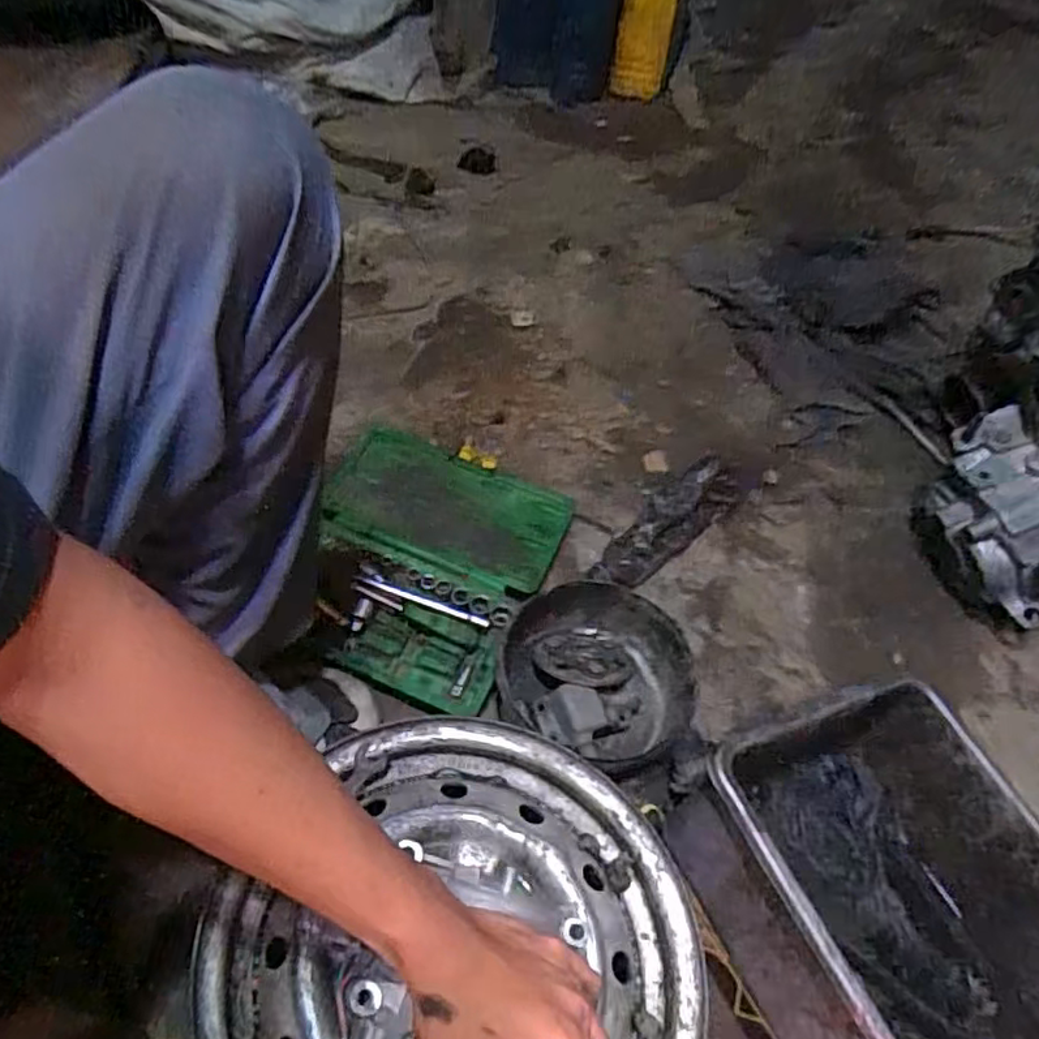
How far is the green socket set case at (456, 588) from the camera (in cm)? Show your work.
Edge pixels: (476, 460), (381, 692)
Real size ≈ 28.4 cm
Apparent size = √((476 - 381)² + (692 - 460)²) = 251 px
Focal length ≈ 780 px
Distance = focal length × real size / apparent size = 780 × 28.4 / 251 = 88.3 cm
